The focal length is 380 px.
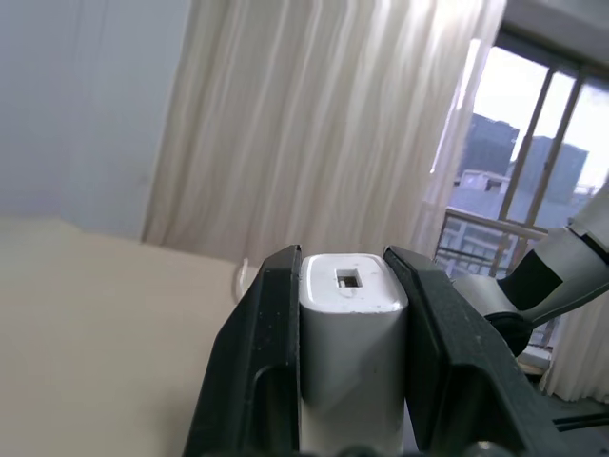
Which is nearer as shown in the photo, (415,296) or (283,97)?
(415,296)

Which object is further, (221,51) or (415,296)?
(221,51)

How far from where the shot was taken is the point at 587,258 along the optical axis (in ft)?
1.031

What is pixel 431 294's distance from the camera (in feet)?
0.234

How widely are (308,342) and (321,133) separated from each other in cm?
144.1

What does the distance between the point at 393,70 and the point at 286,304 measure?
5.030 ft

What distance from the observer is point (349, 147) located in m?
1.476

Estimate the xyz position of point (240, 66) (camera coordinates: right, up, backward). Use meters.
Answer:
(-0.242, 0.611, -1.403)

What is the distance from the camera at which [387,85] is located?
144.3 centimetres

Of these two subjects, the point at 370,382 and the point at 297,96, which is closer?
the point at 370,382

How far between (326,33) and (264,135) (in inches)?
17.45

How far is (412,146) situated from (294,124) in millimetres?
475

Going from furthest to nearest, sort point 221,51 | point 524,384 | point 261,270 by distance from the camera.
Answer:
1. point 221,51
2. point 261,270
3. point 524,384

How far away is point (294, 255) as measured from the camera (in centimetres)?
8.9

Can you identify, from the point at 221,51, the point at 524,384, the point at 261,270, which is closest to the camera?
the point at 524,384

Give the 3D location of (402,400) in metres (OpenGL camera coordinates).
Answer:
(0.020, -0.036, -0.077)

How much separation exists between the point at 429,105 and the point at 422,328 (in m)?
1.549

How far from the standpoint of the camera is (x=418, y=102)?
57.03 inches

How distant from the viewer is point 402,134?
147.8 cm

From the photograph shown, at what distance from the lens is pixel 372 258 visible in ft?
0.313

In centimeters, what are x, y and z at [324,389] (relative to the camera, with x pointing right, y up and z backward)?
(0.4, -3.3, -7.6)

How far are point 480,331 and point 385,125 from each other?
4.927ft

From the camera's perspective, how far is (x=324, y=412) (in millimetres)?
77
